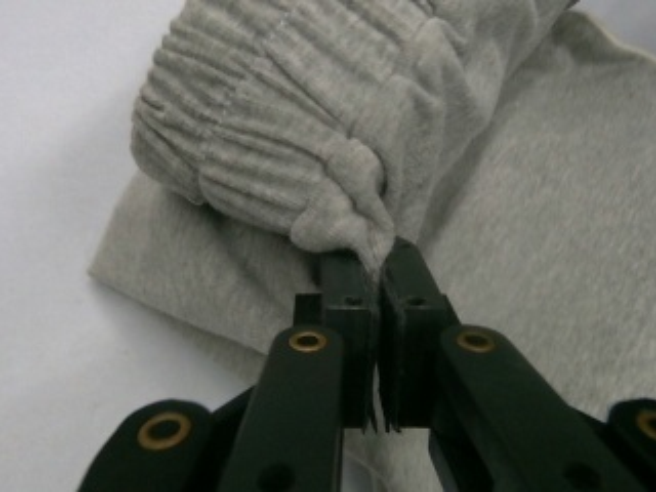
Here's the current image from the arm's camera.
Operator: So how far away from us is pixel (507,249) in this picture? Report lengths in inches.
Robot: 6.6 in.
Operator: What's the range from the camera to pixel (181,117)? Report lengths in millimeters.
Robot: 102 mm.
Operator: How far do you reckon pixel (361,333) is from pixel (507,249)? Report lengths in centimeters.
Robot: 10.6 cm.
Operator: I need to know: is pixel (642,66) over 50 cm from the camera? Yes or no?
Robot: No.
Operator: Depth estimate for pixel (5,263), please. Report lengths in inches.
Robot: 5.5 in.
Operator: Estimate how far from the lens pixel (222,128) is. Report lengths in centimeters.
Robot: 9.9 cm.
